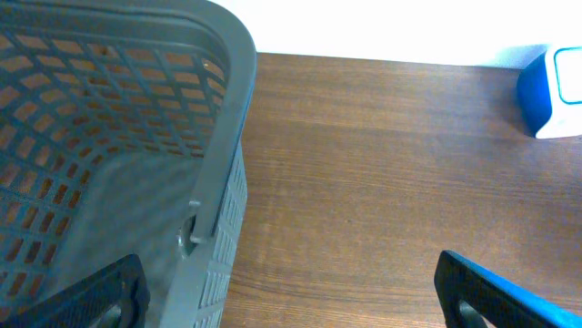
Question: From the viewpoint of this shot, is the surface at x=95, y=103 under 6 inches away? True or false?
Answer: false

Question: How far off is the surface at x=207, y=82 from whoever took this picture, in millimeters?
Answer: roughly 271 millimeters

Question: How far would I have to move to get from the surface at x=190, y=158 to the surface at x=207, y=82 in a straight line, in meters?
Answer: roughly 0.218 meters

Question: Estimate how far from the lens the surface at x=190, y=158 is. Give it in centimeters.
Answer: roughly 46.2 centimeters

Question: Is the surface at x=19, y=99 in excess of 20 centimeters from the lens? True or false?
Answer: true

